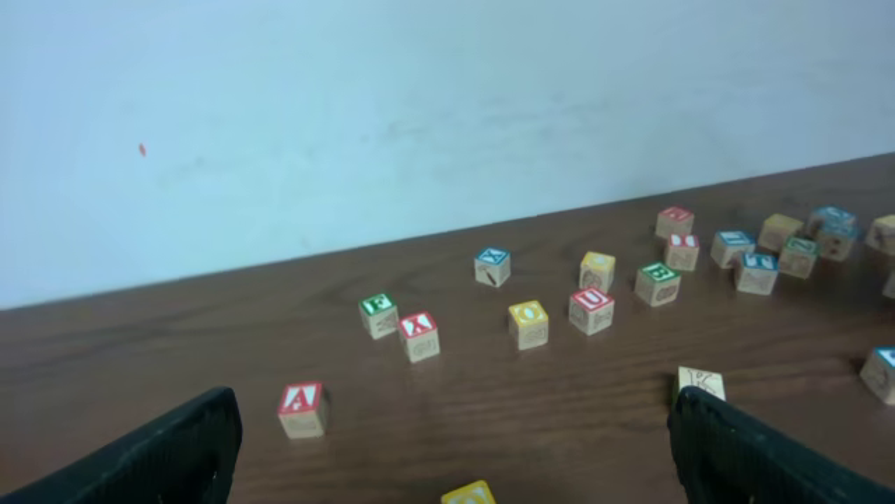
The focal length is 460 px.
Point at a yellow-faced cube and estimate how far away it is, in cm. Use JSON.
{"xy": [529, 322], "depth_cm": 41.2}
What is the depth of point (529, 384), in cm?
39.1
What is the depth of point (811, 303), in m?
0.44
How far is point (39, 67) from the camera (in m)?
0.45
